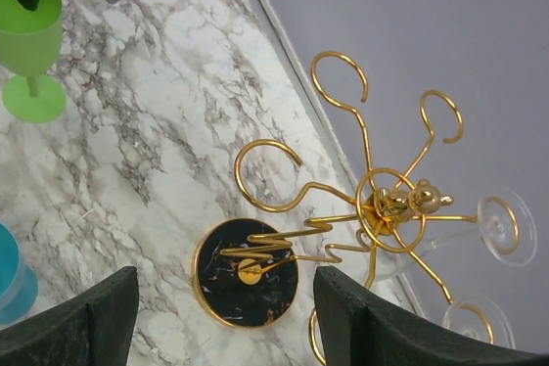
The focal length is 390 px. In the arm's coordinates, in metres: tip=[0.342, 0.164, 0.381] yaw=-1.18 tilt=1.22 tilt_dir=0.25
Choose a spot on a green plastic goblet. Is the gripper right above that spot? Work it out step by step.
Green plastic goblet: at (22, 37)
Going straight down, the gripper lands at: (125, 328)
Gap right in the image ≈ -0.133 m
Gap up in the image ≈ 0.250 m
Image right, in the arm's axes = (cos(yaw), sin(yaw)) = (cos(-1.18), sin(-1.18)) = (0.381, -0.925)
Image up, in the arm's axes = (-sin(yaw), cos(yaw)) = (0.925, 0.381)
Move = gap right × image right + gap up × image up = -0.133 × (0.381, -0.925) + 0.250 × (0.925, 0.381) = (0.181, 0.218) m
Target = tip + move = (0.342, 0.164) + (0.181, 0.218) = (0.523, 0.382) m
Length of the move = √(0.181² + 0.218²) = 0.283 m
Lined up (within 0.02 m)? 0.283 ≥ 0.02, so no
